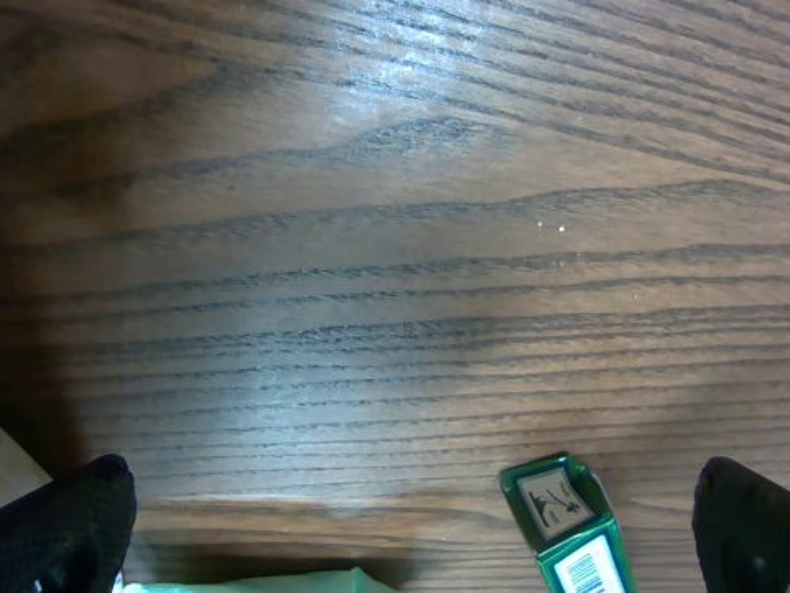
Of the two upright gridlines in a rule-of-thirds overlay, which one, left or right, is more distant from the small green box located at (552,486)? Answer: left
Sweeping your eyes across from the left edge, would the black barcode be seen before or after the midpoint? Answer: after
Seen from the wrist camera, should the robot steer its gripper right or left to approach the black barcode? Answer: right
